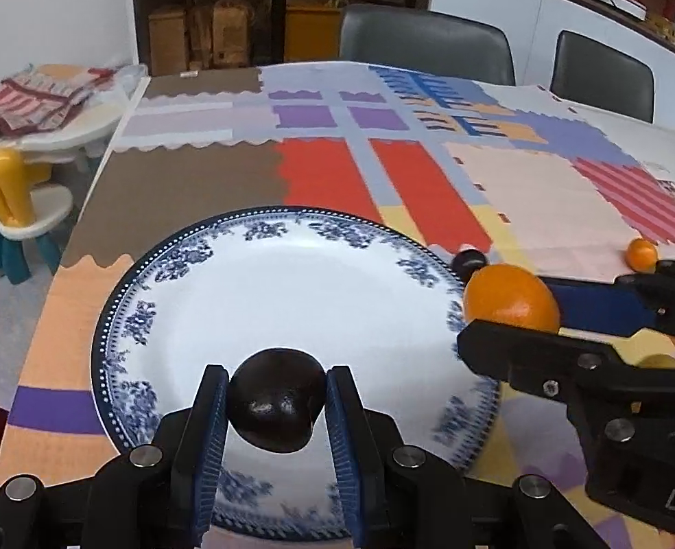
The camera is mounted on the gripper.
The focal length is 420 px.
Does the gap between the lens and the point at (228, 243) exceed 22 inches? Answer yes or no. no
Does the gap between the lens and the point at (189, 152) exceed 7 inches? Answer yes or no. yes
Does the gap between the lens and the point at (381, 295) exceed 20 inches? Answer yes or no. no
